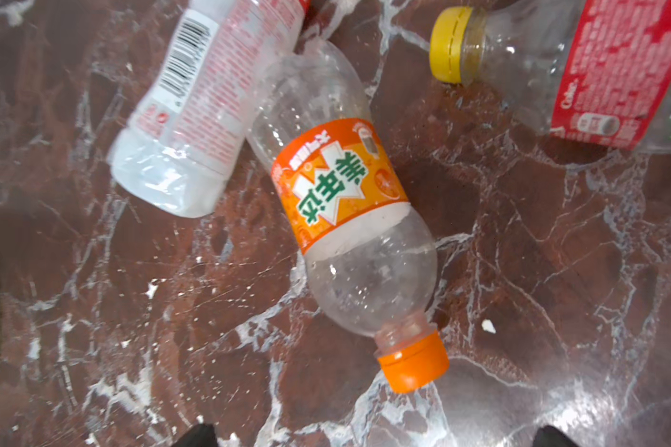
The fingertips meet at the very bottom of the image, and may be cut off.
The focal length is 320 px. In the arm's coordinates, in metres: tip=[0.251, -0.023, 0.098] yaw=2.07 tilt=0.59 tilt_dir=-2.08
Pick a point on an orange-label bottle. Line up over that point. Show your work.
Orange-label bottle: pixel (335, 179)
Where the gripper would land: (408, 383)
Gap right in the picture: about -0.028 m
Gap up in the picture: about 0.081 m
Picture right, in the arm's axes = (cos(yaw), sin(yaw)) = (cos(2.07), sin(2.07)) = (-0.479, 0.878)
Picture up, in the arm's axes = (-sin(yaw), cos(yaw)) = (-0.878, -0.479)
Move = gap right * picture right + gap up * picture up = -0.028 * (-0.479, 0.878) + 0.081 * (-0.878, -0.479) = (-0.058, -0.063) m
Target = tip + move = (0.251, -0.023) + (-0.058, -0.063) = (0.193, -0.086) m
Length of the move = sqrt((-0.058)^2 + (-0.063)^2) = 0.086 m
Already lined up (within 0.02 m)? 0.086 >= 0.02, so no
